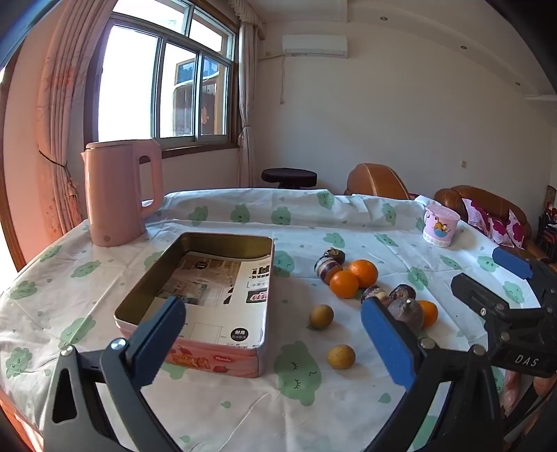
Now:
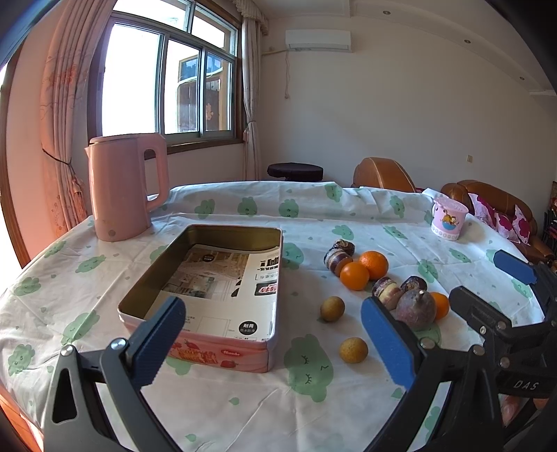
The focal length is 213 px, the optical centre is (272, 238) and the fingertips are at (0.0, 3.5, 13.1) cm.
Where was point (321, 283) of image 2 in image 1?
[311, 291]
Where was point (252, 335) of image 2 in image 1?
[243, 341]
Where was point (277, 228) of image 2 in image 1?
[269, 237]
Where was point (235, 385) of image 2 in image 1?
[227, 389]
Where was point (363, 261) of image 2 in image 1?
[353, 270]
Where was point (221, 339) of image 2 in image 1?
[214, 345]
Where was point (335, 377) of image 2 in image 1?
[323, 382]
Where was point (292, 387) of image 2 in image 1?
[281, 391]
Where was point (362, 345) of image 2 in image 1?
[350, 352]
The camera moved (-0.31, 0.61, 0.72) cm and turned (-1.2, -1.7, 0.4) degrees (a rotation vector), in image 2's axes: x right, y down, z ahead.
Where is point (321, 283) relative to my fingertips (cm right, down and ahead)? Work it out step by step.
Match in image 1: (311, 291)
Lens distortion: small
Corrected for the turn = (311, 291) rotated by (1.2, 1.7, -0.4) degrees = (318, 286)
Shift in x = 318 − 321 = -3 px, too small to triangulate
Depth by eye ≈ 27.4 cm
Right of the camera ≈ 6.5 cm
Down from the camera ≈ 6.0 cm
Offset = (right, down, depth) − fingertips = (6.5, 6.0, 27.4) − (0.0, 3.5, 13.1) = (6.5, 2.5, 14.3) cm
Between the fingers? no
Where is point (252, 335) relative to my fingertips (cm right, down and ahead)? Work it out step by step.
Match in image 1: (243, 341)
Lens distortion: small
Corrected for the turn = (243, 341) rotated by (1.2, 1.7, -0.4) degrees = (250, 335)
Shift in x = 250 − 252 = -2 px, too small to triangulate
Depth by eye ≈ 19.6 cm
Right of the camera ≈ -2.0 cm
Down from the camera ≈ 9.7 cm
Offset = (right, down, depth) − fingertips = (-2.0, 9.7, 19.6) − (0.0, 3.5, 13.1) = (-2.0, 6.2, 6.5) cm
Between the fingers? no
